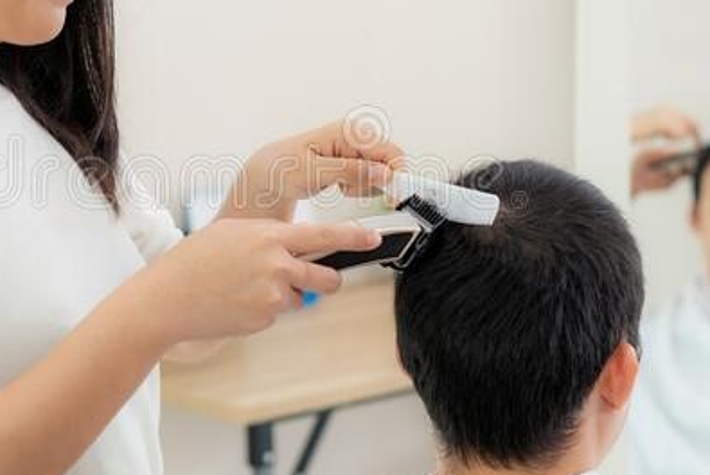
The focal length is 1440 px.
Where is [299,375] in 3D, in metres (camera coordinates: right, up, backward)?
(-0.09, -0.22, -2.32)

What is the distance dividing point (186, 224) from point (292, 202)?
1.22 meters

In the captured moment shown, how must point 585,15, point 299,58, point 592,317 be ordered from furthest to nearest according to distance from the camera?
point 299,58 → point 585,15 → point 592,317

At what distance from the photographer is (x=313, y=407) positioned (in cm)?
221

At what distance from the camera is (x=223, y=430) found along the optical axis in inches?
109

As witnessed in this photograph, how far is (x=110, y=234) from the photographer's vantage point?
4.03 feet

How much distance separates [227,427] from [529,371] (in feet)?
5.46

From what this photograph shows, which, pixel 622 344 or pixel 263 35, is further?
pixel 263 35

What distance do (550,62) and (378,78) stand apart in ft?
1.98

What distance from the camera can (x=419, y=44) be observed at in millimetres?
3097

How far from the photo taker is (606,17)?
7.78 feet

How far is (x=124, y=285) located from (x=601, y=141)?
1.58 meters

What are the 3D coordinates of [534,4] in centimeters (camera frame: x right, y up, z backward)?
(42, 54, -337)

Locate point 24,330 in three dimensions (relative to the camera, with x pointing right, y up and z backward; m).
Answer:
(-0.25, -0.07, -1.08)

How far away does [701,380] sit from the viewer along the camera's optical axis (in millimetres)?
2519

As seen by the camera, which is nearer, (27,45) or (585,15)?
(27,45)

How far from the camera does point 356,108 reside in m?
2.95

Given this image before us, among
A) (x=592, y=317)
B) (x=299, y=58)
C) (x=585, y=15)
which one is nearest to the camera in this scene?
(x=592, y=317)

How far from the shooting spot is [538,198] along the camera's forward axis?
3.86 ft

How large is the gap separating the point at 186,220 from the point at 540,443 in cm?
143

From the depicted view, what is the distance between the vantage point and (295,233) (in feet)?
3.35

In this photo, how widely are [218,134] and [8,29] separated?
63.4 inches
